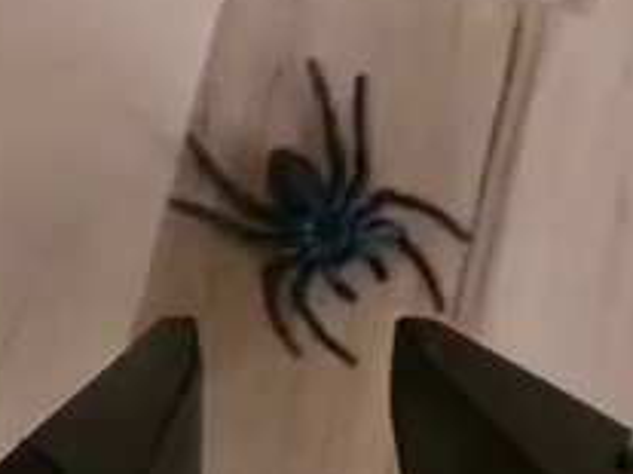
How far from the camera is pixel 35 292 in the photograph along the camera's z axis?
118 mm

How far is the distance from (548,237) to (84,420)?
6.7 cm

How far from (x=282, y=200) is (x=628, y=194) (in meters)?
0.042

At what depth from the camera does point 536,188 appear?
4.84 inches

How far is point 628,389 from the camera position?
0.409 ft

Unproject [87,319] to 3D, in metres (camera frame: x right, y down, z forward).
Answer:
(-0.028, 0.010, 0.119)

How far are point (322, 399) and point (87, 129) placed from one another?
43mm

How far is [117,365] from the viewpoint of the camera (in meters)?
0.089

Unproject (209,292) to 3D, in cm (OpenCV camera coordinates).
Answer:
(-1.3, 0.7, 12.0)

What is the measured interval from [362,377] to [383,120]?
3.1cm

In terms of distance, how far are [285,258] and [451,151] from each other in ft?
0.078

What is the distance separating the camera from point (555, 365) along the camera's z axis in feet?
0.406

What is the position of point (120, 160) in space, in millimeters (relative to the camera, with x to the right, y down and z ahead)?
(-24, -9, 118)

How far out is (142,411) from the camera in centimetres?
7.9

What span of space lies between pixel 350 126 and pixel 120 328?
3.7 cm

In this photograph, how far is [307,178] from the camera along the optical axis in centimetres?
12.0

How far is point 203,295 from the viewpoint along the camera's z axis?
0.393ft

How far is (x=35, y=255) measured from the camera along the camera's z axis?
11.8 cm
